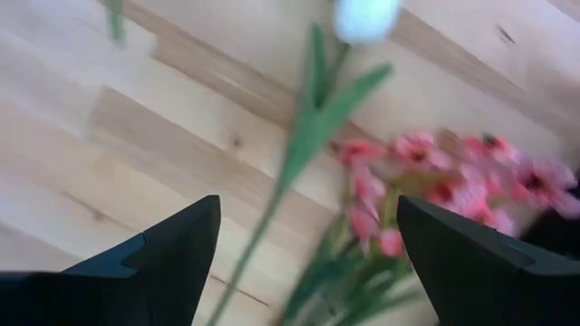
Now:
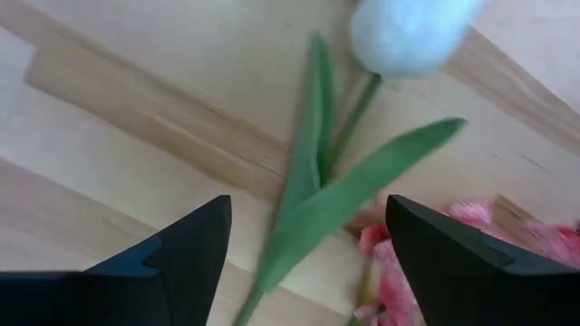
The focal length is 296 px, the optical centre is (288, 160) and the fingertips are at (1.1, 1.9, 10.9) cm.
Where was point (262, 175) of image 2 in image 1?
[281, 110]
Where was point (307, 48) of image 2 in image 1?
[308, 31]
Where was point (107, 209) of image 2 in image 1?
[187, 132]
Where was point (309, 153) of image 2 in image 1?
[308, 94]
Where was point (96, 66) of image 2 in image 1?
[188, 45]
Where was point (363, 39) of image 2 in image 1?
[337, 24]
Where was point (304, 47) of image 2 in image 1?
[306, 30]
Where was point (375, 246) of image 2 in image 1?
[351, 158]
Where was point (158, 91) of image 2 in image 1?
[224, 60]
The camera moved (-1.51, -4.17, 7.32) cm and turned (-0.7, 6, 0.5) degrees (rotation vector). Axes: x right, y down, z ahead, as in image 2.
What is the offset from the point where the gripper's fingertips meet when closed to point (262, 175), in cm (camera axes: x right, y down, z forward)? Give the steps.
In image 1: (281, 110)
Lens distortion: small
With the camera's turn undone = (281, 110) rotated by (0.7, -6, -0.5) degrees = (249, 106)
Disparity in y = 106 - 175 = -69 px
Pixels from centre = 106 - 160 = -54 px
Depth = (focal length * move down - pixels from centre * move ahead) / disparity = (296 * (-4.17) - (-54) * 7.32) / (-69) = (-1234.32 - (-395.28)) / (-69) = -839.04 / (-69) = 12.2 cm
Right of the camera = (x - centre x) * depth / focal length = (262 - 288) * 12.2 / 296 = -1.1 cm
Down from the camera = (y - centre y) * depth / focal length = (175 - 160) * 12.2 / 296 = 0.6 cm
From the fingertips = (right, down, depth) - fingertips = (-1.1, 0.6, 12.2) - (1.1, 1.9, 10.9) = (-2.2, -1.3, 1.3) cm
Is that point where the fingertips would close? no
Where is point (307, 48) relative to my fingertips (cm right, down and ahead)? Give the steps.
In image 1: (308, 31)
Lens distortion: small
With the camera's turn undone = (308, 31) rotated by (0.7, -6, -0.5) degrees = (276, 27)
Disparity in x = 276 - 307 = -31 px
Pixels from centre = 276 - 288 = -12 px
Depth = (focal length * move right - pixels from centre * move ahead) / disparity = (296 * (-1.51) - (-12) * 7.32) / (-31) = (-446.96 - (-87.84)) / (-31) = -359.12 / (-31) = 11.6 cm
Right of the camera = (x - centre x) * depth / focal length = (307 - 288) * 11.6 / 296 = 0.7 cm
Down from the camera = (y - centre y) * depth / focal length = (48 - 160) * 11.6 / 296 = -4.4 cm
From the fingertips = (right, down, depth) - fingertips = (0.7, -4.4, 11.6) - (1.1, 1.9, 10.9) = (-0.4, -6.3, 0.7) cm
Is that point where the fingertips would close? no
